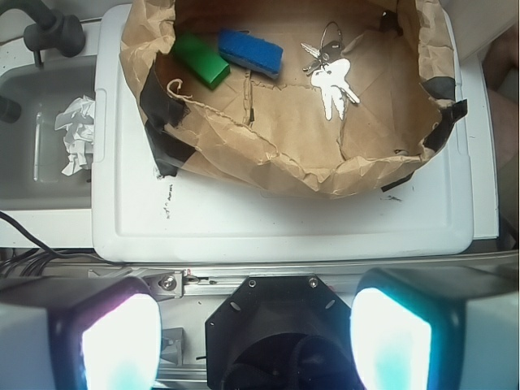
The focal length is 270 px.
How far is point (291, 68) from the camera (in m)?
0.288
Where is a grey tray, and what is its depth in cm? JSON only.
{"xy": [32, 188], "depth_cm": 29.7}
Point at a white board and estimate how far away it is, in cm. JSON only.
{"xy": [268, 220], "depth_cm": 28.2}
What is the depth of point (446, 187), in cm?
27.9
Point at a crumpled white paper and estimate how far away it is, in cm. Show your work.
Location: (78, 130)
Endpoints: (72, 174), (75, 99)
Span in pixels = sqrt((75 - 72)**2 + (174 - 99)**2) = 75 px
Physical span ~ 8.8 cm
Depth = focal length * physical span / span in pixels = 270 * 8.8 / 75 = 31.7 cm
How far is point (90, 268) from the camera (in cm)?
28.6
